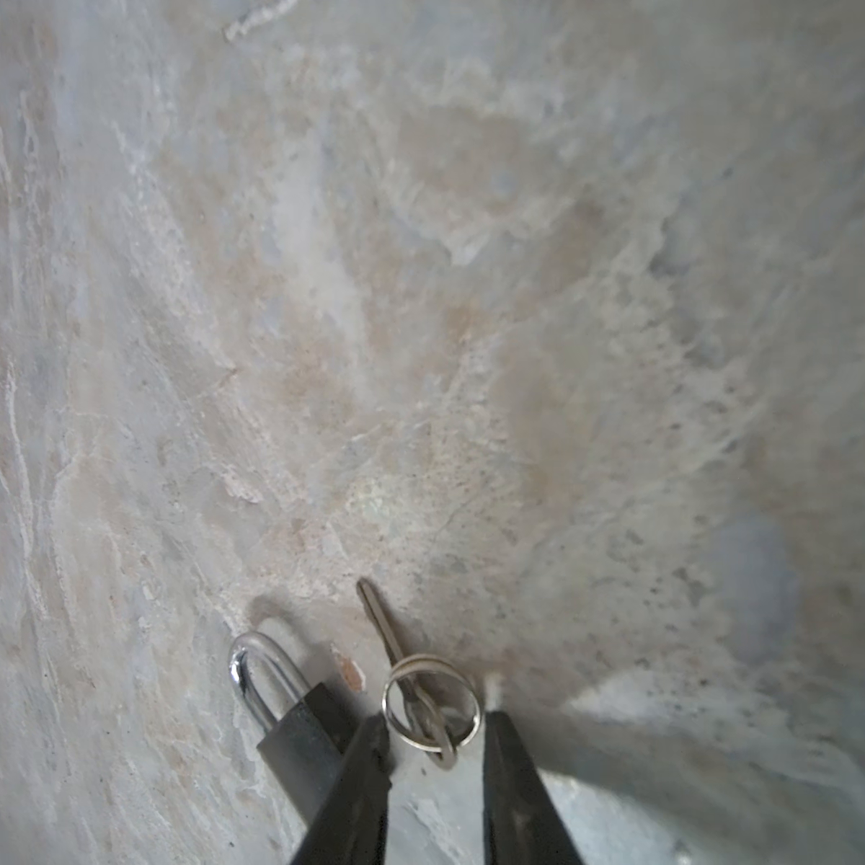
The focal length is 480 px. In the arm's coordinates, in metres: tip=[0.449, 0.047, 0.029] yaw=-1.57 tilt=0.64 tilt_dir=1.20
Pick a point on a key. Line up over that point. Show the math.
Key: at (423, 713)
Spot straight below the gripper: (439, 721)
Gap right in the picture ≈ -0.003 m
Gap up in the picture ≈ 0.001 m
Picture right, in the arm's axes = (cos(yaw), sin(yaw)) = (cos(-1.57), sin(-1.57)) = (0.001, -1.000)
Picture up, in the arm's axes = (-sin(yaw), cos(yaw)) = (1.000, 0.001)
Move = gap right × picture right + gap up × picture up = -0.003 × (0.001, -1.000) + 0.001 × (1.000, 0.001) = (0.001, 0.003) m
Goal = tip + move = (0.449, 0.047) + (0.001, 0.003) = (0.450, 0.050) m
Distance to move = √(0.001² + 0.003²) = 0.003 m
Lined up before the move (within 0.02 m)? 0.003 < 0.02, so yes
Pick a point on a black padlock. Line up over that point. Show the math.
Black padlock: at (303, 746)
Spot straight below the gripper: (439, 721)
Gap right in the picture ≈ -0.032 m
Gap up in the picture ≈ -0.015 m
Picture right, in the arm's axes = (cos(yaw), sin(yaw)) = (cos(-1.57), sin(-1.57)) = (0.001, -1.000)
Picture up, in the arm's axes = (-sin(yaw), cos(yaw)) = (1.000, 0.001)
Move = gap right × picture right + gap up × picture up = -0.032 × (0.001, -1.000) + (-0.015) × (1.000, 0.001) = (-0.015, 0.032) m
Goal = tip + move = (0.449, 0.047) + (-0.015, 0.032) = (0.434, 0.079) m
Distance to move = √((-0.015)² + 0.032²) = 0.035 m
Lined up before the move (within 0.02 m)? 0.035 ≥ 0.02, so no
